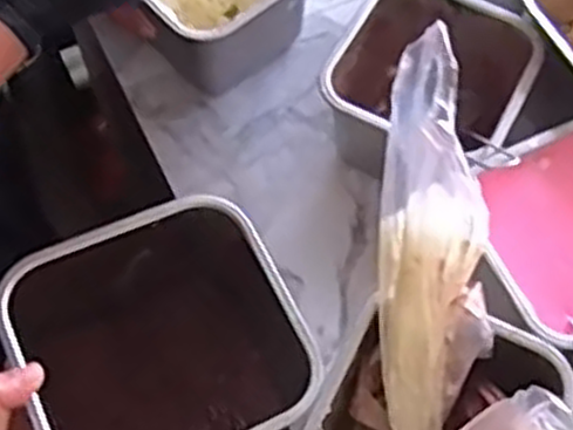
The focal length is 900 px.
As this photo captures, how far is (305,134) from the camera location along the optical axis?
2.091 ft

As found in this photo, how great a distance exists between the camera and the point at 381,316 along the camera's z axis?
1.590ft

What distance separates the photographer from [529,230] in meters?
0.509

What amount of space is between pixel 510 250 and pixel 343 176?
154 mm

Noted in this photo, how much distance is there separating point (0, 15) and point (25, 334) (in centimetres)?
17.4

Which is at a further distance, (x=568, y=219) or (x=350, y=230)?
(x=350, y=230)

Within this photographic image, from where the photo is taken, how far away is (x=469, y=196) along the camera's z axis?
449mm

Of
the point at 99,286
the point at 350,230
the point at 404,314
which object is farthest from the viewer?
the point at 350,230

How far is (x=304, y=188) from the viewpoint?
0.617m

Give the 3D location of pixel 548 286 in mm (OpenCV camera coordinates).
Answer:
(146, 40, 496)

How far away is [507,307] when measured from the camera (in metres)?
0.481

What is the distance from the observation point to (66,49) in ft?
3.687

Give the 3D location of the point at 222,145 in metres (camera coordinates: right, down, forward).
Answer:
(-0.044, -0.049, 0.634)

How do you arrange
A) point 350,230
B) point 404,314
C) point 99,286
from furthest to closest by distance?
point 350,230, point 99,286, point 404,314

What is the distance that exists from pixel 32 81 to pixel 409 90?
2.756ft

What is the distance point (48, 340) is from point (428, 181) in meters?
0.235

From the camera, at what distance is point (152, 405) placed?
0.536 meters

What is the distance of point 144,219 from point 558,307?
0.232 meters

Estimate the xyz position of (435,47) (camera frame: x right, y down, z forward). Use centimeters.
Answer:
(7.6, -8.6, 45.3)

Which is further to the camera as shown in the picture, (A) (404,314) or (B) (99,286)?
(B) (99,286)

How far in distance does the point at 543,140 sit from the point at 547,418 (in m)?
0.189

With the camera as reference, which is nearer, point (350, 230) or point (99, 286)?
point (99, 286)

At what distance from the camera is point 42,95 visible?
1.225 m
